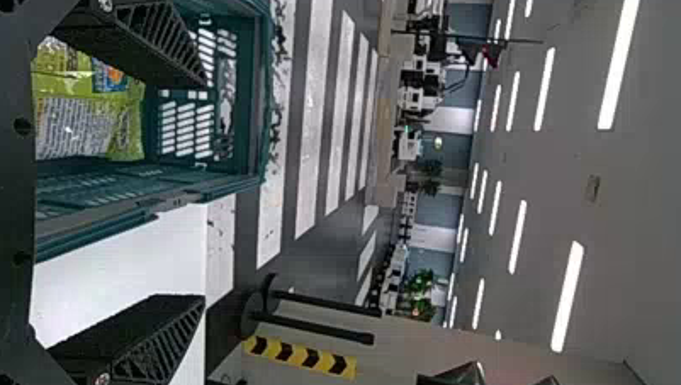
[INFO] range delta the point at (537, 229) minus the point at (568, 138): 0.74 m.
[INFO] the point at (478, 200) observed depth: 10.76 m.
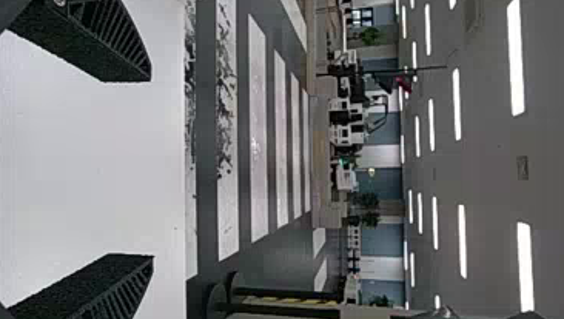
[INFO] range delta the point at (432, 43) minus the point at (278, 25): 3.52 m.
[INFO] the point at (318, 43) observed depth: 7.32 m.
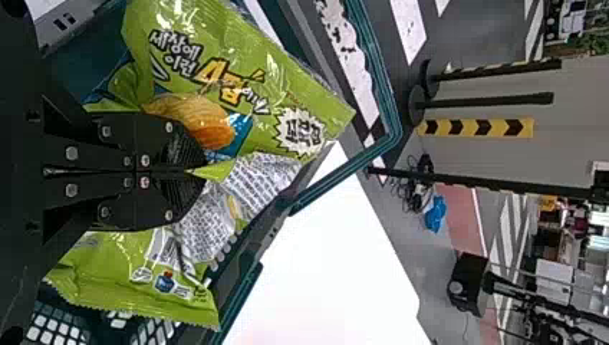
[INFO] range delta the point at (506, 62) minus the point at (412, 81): 2.32 m.
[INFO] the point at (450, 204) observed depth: 3.44 m.
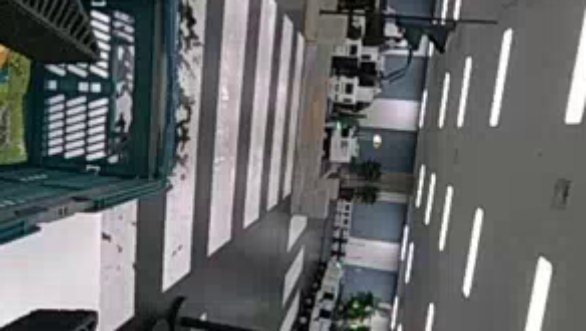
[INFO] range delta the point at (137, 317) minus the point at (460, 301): -4.23 m.
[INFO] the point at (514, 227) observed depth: 4.76 m.
